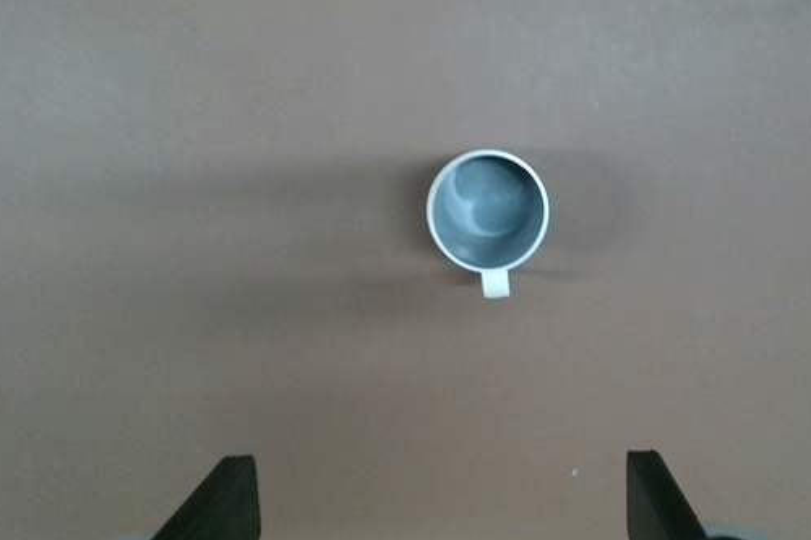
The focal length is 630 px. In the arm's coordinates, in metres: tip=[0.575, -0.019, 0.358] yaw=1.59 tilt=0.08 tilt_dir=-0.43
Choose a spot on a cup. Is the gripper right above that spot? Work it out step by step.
Cup: pixel (487, 198)
Going straight down, the gripper lands at: (483, 224)
Offset right in the picture ~ 0.003 m
Offset up in the picture ~ 0.022 m
Picture right, in the arm's axes = (cos(yaw), sin(yaw)) = (cos(1.59), sin(1.59)) = (-0.019, 1.000)
Picture up, in the arm's axes = (-sin(yaw), cos(yaw)) = (-1.000, -0.019)
Move = offset right * picture right + offset up * picture up = 0.003 * (-0.019, 1.000) + 0.022 * (-1.000, -0.019) = (-0.022, 0.003) m
Goal = tip + move = (0.575, -0.019) + (-0.022, 0.003) = (0.553, -0.016) m
Length of the move = sqrt((-0.022)**2 + 0.003**2) = 0.022 m
Lined up (within 0.02 m)? 0.022 >= 0.02, so no
